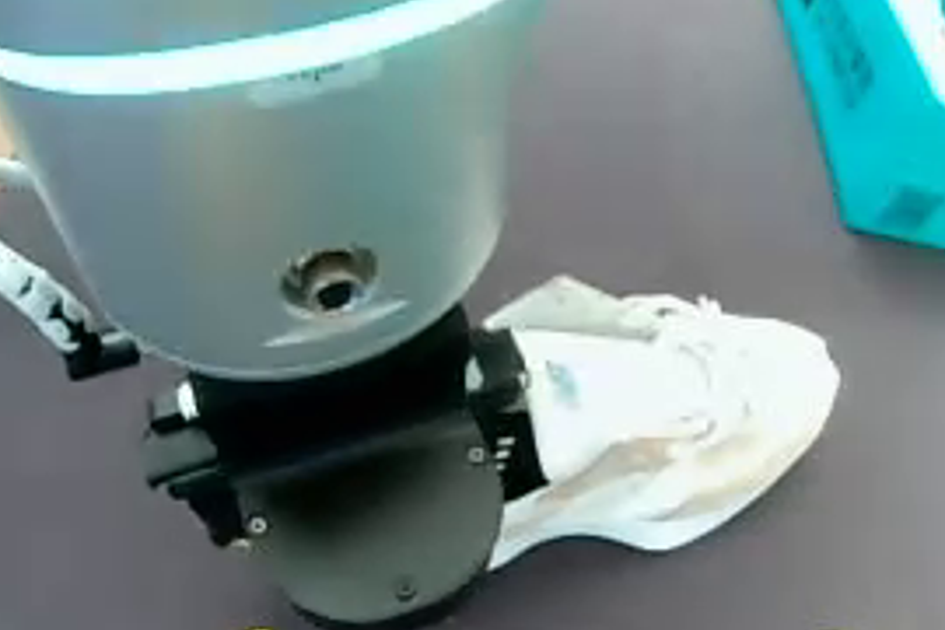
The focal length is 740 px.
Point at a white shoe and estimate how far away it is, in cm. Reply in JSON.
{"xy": [673, 411], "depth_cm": 33.4}
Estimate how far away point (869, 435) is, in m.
0.445
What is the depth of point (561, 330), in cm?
33.3
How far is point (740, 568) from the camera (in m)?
0.392
